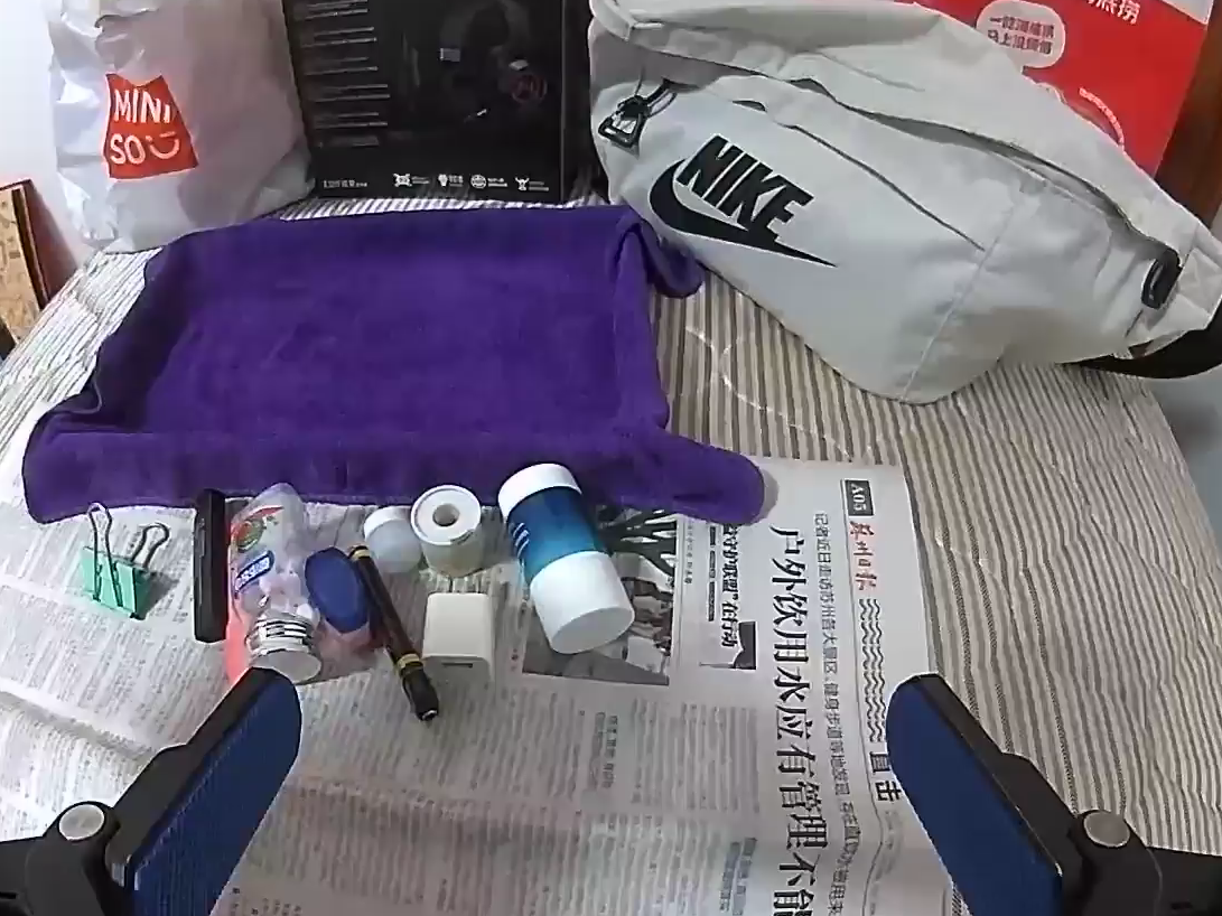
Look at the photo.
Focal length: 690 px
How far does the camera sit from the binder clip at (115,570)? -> 270 millimetres
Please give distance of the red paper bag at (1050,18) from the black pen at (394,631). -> 531 millimetres
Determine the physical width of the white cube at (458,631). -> 28 millimetres
